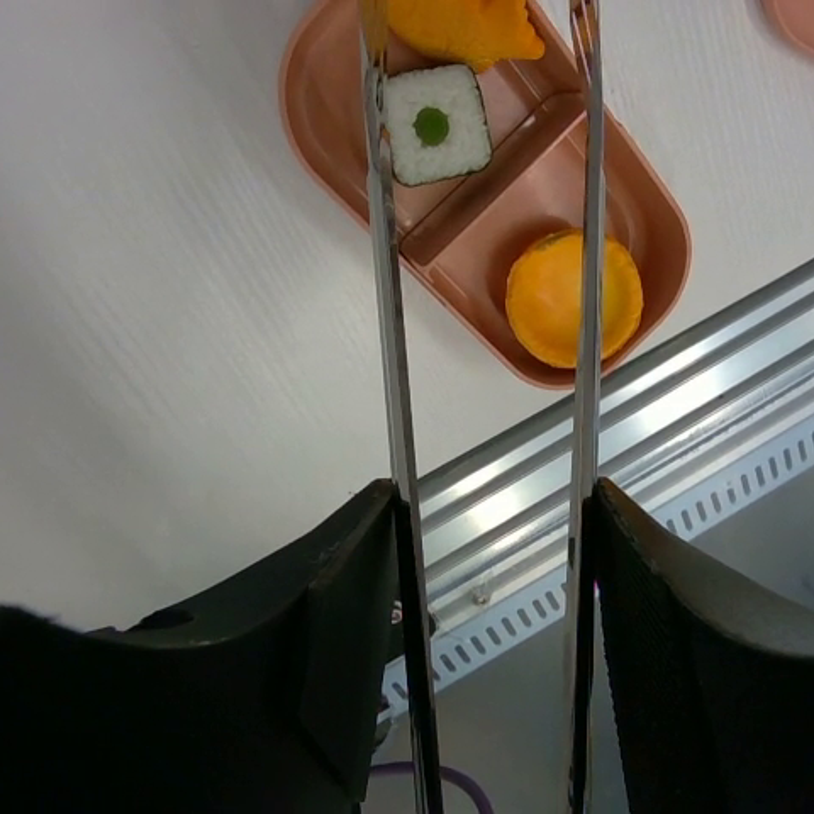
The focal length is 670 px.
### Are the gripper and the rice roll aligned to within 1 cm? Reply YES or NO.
NO

